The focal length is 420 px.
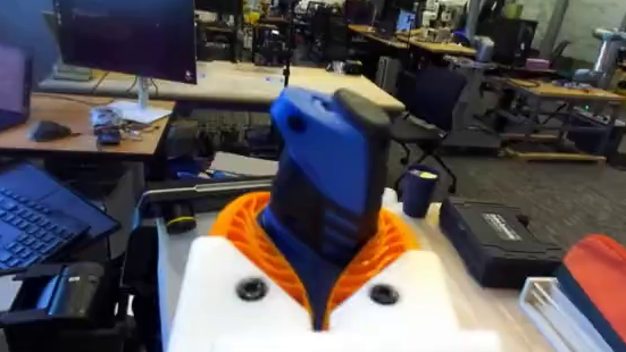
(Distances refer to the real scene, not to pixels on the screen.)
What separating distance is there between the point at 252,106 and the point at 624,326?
1697 mm

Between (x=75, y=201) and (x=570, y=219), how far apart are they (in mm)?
3322

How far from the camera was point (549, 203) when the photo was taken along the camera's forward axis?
3.301m

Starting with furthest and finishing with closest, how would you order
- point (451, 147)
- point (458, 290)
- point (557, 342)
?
1. point (451, 147)
2. point (458, 290)
3. point (557, 342)

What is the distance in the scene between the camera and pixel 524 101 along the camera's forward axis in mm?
4429

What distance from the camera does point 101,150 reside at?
1.190 meters

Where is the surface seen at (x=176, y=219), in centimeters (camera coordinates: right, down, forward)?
(-9.0, 2.9, 27.5)

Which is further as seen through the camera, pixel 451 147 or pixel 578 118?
pixel 578 118

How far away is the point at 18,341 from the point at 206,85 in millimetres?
1864

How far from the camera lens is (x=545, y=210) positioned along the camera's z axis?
3183 mm

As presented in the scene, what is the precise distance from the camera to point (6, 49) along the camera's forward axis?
1350 mm

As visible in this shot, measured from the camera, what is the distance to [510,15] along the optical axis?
4471 mm

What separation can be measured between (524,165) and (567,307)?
382.4cm

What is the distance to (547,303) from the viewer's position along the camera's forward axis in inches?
25.57

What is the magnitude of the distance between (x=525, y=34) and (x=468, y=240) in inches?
159.71

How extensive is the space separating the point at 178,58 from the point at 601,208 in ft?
11.192

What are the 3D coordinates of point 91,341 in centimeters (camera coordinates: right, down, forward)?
(-16.7, 12.5, 31.2)

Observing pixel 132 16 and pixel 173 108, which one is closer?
pixel 132 16

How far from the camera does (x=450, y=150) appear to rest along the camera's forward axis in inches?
163.75

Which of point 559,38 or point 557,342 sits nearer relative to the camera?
point 557,342

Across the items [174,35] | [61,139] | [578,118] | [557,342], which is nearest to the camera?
[557,342]

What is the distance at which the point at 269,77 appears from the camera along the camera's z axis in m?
2.393

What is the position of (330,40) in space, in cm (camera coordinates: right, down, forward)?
(18.1, -145.8, 445.8)
